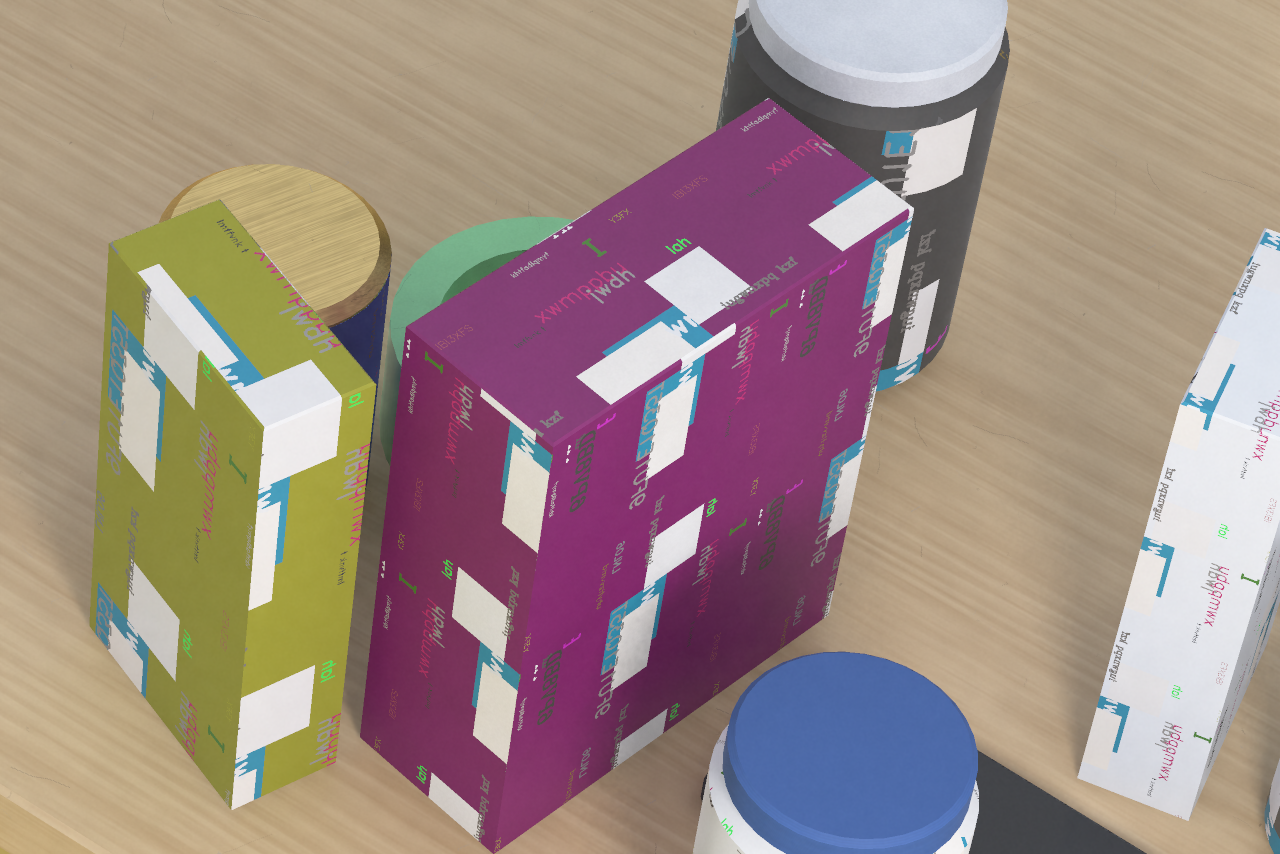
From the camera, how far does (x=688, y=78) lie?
184.6cm

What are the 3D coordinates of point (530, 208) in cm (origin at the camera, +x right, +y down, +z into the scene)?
(-3.8, -7.6, 179.3)

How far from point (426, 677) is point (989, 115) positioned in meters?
0.270

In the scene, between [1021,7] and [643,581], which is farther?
[1021,7]

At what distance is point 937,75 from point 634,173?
7.68 inches

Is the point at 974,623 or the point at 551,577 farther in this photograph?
the point at 974,623

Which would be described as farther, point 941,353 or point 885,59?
point 941,353

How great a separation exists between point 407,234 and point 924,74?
223 mm

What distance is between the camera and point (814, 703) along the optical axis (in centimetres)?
149.5

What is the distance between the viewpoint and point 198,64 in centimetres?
182.3

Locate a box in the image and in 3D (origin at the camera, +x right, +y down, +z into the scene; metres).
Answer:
(227, 500), at (-0.120, 0.021, 1.513)

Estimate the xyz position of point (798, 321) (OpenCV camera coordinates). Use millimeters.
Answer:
(47, -31, 1532)

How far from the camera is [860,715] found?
1494mm

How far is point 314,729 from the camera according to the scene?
159.6 centimetres

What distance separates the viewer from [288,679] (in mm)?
1569

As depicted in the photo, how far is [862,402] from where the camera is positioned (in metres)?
1.601

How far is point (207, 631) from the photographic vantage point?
1.563 meters

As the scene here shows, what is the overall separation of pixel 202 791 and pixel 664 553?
6.58 inches
